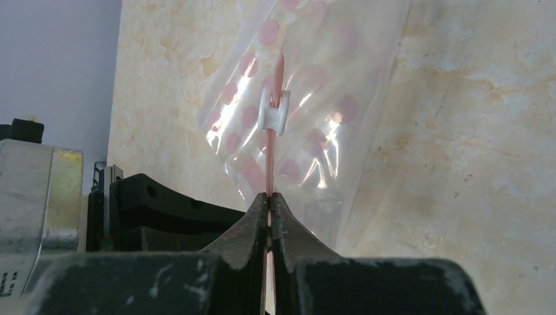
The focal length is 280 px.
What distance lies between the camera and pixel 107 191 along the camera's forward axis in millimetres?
148

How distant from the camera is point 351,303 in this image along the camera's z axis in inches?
1.20

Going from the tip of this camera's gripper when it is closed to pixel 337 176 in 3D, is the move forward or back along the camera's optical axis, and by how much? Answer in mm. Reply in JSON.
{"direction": "forward", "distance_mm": 93}

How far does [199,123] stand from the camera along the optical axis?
0.379 m

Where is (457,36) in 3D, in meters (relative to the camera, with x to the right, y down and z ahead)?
(0.118, -0.081, 0.184)

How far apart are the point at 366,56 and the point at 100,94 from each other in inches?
23.99

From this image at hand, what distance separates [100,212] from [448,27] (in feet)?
0.782

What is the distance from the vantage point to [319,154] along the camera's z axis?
254mm

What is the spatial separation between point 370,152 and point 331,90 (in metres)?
0.064

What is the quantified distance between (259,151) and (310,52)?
0.113m

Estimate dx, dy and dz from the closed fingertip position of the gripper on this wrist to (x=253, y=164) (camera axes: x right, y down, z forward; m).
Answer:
(-0.023, -0.015, 0.162)

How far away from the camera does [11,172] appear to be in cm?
8.4

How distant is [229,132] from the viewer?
33.8 centimetres

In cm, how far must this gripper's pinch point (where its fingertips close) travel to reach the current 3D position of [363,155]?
10.9

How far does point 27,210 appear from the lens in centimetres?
8.1

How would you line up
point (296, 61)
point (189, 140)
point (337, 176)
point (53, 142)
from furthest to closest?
point (53, 142) → point (189, 140) → point (296, 61) → point (337, 176)

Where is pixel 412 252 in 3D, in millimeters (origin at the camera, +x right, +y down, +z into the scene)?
(98, 67, 204)

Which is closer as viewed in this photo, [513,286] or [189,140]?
[513,286]

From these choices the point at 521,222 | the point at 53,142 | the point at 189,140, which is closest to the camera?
the point at 521,222

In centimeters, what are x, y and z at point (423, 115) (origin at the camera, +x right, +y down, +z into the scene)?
(10.3, -3.1, 19.9)

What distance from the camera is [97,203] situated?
143 mm

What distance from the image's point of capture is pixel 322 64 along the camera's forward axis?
252 millimetres

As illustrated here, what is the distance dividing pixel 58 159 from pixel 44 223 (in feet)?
0.077

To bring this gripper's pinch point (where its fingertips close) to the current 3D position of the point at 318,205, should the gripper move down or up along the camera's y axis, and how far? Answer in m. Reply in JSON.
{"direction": "down", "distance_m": 0.021}

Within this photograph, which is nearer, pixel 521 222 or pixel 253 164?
pixel 521 222

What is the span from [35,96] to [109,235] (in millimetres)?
587

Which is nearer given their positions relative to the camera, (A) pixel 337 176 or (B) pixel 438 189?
(B) pixel 438 189
